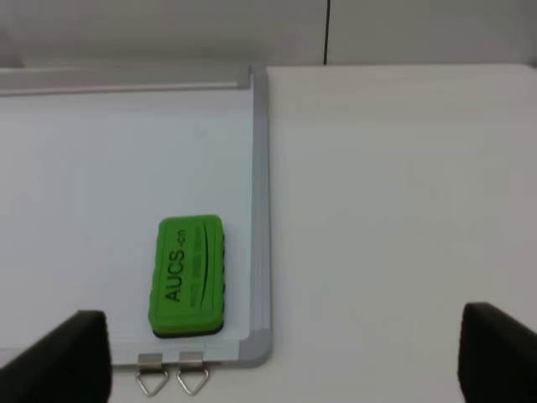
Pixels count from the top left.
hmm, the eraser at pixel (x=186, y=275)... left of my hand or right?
left

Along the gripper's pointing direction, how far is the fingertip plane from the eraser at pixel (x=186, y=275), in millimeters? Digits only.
263

